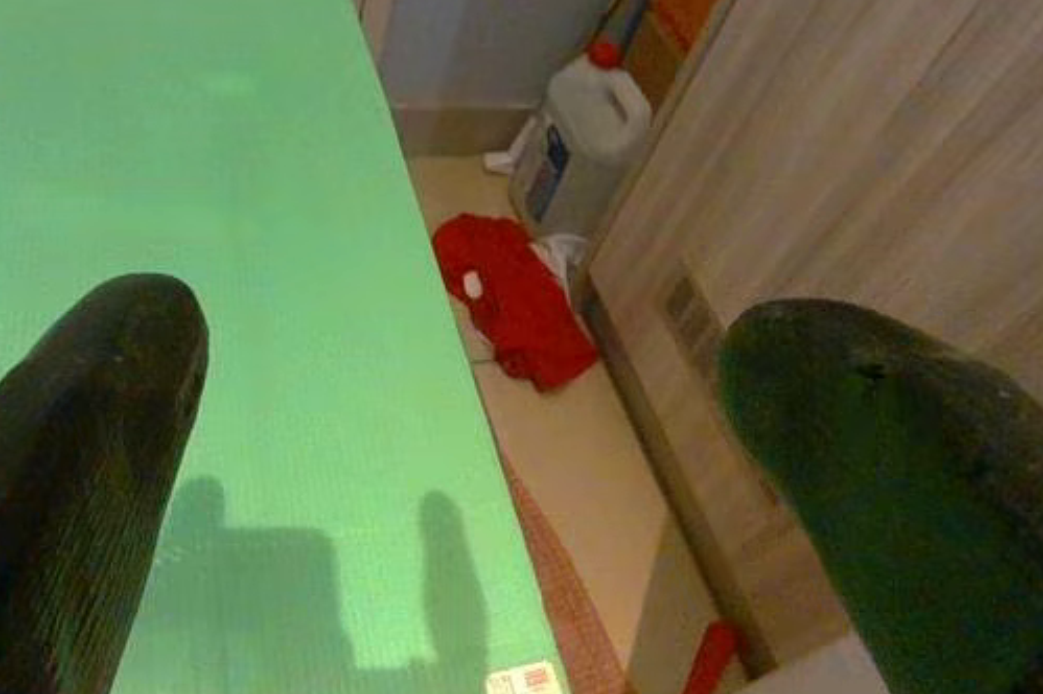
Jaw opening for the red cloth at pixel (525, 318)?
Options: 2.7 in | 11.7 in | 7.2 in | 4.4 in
4.4 in
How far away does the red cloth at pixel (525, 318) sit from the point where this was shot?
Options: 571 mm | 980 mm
980 mm
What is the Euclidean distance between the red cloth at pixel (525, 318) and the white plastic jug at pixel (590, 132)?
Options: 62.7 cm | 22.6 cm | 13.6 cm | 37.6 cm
22.6 cm
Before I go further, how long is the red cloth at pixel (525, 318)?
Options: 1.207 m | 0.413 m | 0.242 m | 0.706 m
0.242 m
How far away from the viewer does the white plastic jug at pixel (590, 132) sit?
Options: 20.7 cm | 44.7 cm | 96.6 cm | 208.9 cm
96.6 cm
